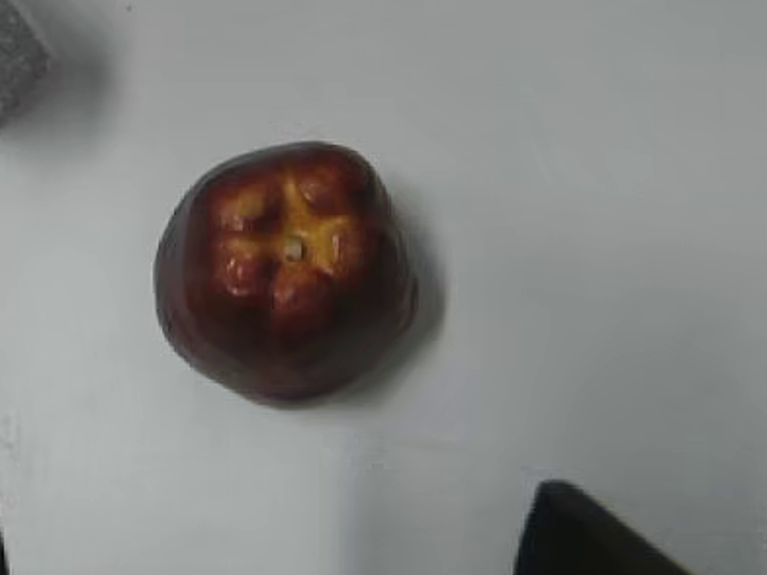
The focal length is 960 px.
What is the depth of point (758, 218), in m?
0.262
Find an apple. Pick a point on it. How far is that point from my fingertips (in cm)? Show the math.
Where the fingertips would meet: pixel (265, 568), depth ≈ 12.1 cm
Apple: pixel (284, 270), depth ≈ 19.8 cm
Ahead = object depth - fingertip depth = 19.8 - 12.1 = 7.7 cm
Right of the fingertips ≈ 0.3 cm
Down from the fingertips ≈ -4.5 cm
Total distance = √(ahead² + right² + down²) = √(7.7² + 0.3² + (-4.5)²) = 8.9 cm
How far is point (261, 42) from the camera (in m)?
0.277
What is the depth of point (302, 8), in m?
0.276
